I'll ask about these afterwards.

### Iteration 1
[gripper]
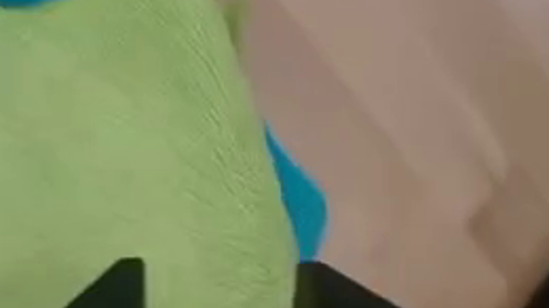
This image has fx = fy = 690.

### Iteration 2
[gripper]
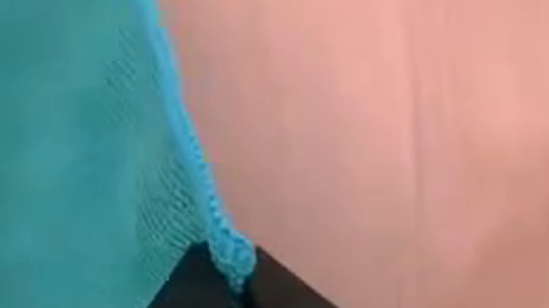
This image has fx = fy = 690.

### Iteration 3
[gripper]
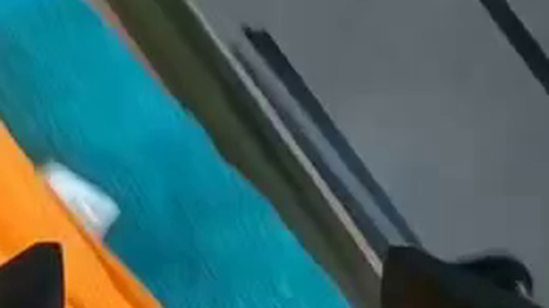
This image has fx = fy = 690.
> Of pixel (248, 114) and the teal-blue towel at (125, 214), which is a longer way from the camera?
pixel (248, 114)
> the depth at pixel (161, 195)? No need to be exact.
19 cm
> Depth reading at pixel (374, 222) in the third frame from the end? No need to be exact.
32 cm
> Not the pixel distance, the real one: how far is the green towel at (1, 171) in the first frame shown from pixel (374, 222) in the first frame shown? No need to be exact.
18 cm
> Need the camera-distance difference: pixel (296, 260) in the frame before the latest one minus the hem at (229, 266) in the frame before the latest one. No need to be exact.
9 cm
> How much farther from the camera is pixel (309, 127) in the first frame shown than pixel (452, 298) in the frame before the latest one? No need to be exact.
12 cm
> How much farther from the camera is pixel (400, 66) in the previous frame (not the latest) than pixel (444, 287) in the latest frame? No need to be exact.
10 cm
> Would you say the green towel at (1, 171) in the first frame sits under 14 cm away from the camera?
nope
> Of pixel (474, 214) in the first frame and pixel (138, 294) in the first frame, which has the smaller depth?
pixel (138, 294) in the first frame
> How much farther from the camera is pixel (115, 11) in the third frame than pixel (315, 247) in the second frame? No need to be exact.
9 cm
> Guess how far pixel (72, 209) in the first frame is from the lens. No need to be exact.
20 cm
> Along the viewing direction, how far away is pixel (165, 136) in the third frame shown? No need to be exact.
19 cm
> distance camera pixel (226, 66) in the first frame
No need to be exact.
23 cm
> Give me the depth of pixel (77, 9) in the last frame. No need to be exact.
19 cm
